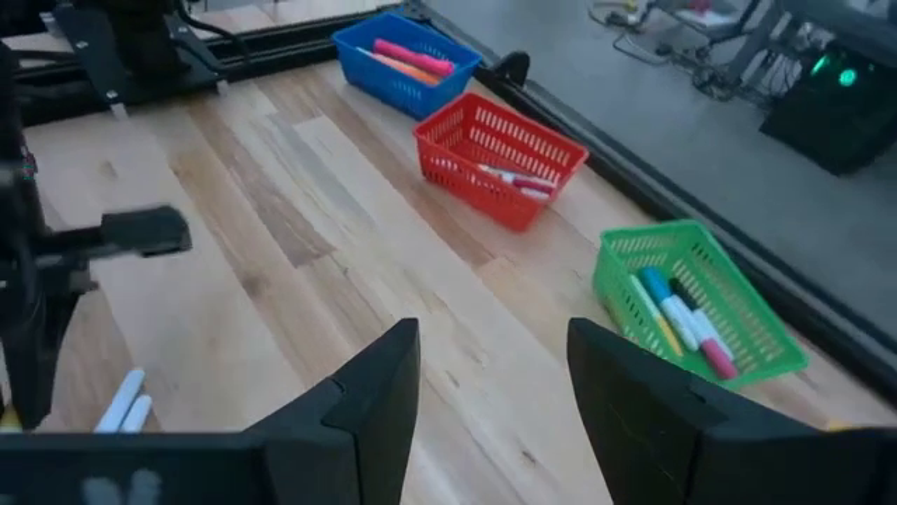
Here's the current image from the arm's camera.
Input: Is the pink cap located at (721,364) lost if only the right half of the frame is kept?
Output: No
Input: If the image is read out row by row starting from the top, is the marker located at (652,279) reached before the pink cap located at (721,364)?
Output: Yes
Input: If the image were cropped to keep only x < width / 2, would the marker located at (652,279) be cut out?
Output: Yes
